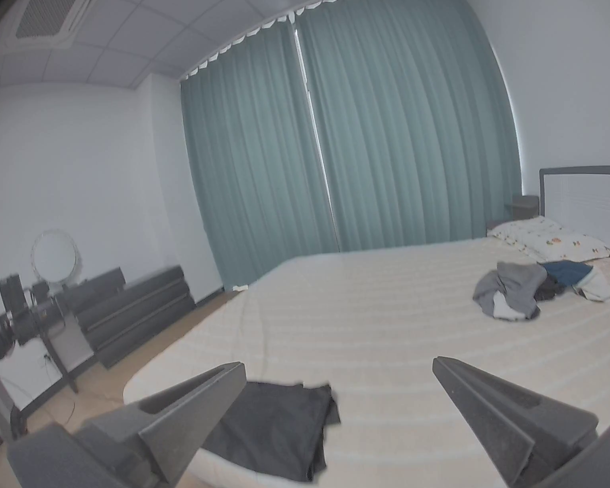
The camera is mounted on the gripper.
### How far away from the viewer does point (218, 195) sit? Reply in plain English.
From where the picture was taken, point (218, 195) is about 2334 millimeters away.

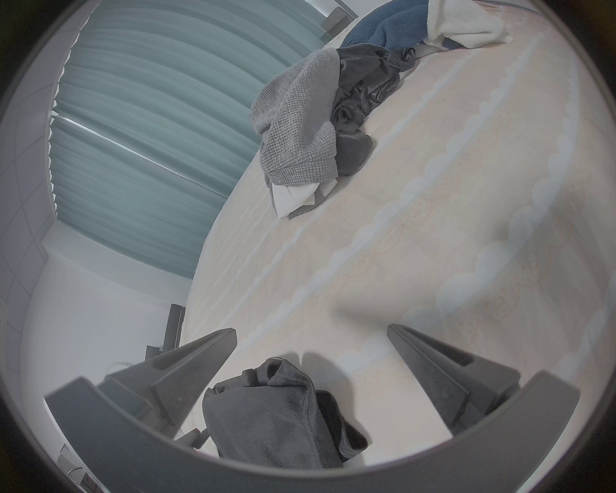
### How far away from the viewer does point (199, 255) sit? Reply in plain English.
From where the picture was taken, point (199, 255) is about 1969 millimeters away.

